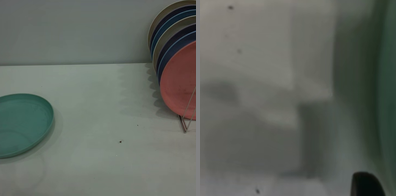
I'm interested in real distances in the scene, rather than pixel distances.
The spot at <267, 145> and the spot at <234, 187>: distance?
1.8 centimeters
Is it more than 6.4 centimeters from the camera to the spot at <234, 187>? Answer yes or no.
yes
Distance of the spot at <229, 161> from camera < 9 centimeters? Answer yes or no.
no
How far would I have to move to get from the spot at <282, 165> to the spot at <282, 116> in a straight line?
1.8 centimeters
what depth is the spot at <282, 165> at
13.4 centimeters
